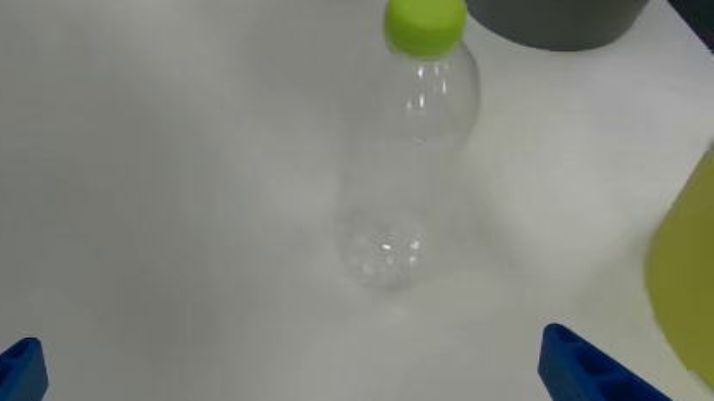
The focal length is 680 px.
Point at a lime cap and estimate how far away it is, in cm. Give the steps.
Position in the image: (422, 19)
Edge pixels: (384, 19), (464, 19)
Span in pixels = 464 - 384 = 80 px
Actual span ≈ 3.0 cm
Distance = focal length * actual span / span in pixels = 680 * 3.0 / 80 = 25.5 cm
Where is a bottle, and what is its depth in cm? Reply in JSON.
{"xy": [406, 122], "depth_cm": 27.9}
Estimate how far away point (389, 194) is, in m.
0.322
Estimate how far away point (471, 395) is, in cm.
37.3
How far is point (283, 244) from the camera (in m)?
0.428
